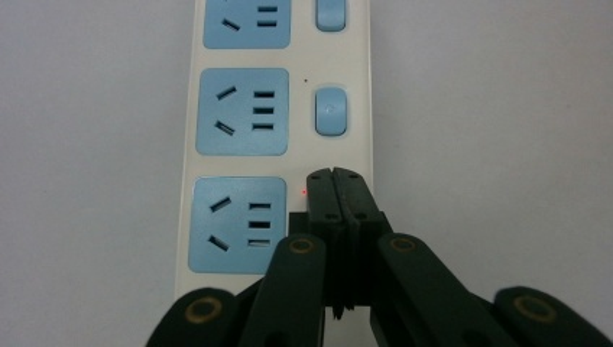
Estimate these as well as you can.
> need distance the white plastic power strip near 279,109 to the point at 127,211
0.087 m
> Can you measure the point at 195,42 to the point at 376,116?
0.084 m
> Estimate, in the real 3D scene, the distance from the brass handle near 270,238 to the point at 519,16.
I can't tell, because I don't see any brass handle.
